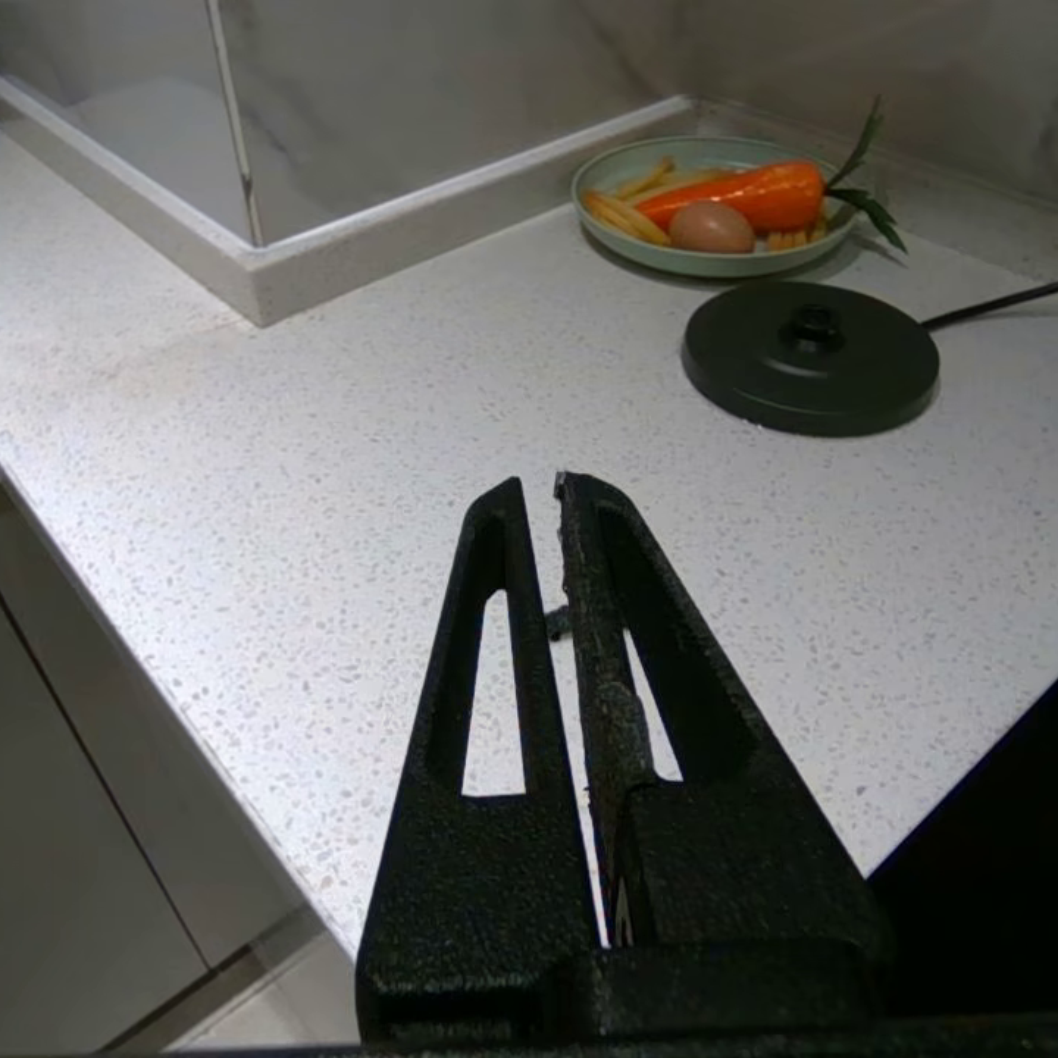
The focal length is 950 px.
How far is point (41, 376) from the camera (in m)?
0.569
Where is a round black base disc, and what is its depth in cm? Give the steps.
Pixel: (810, 357)
Edges: (685, 341), (936, 377)
Span in the image = √((936 - 685)² + (377 - 341)²) = 254 px
Physical span ≈ 13.7 cm
Distance from the camera = focal length · physical span / span in the image = 950 · 13.7 / 254 = 51.2 cm
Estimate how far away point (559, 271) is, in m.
0.645
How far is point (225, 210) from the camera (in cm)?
59.6
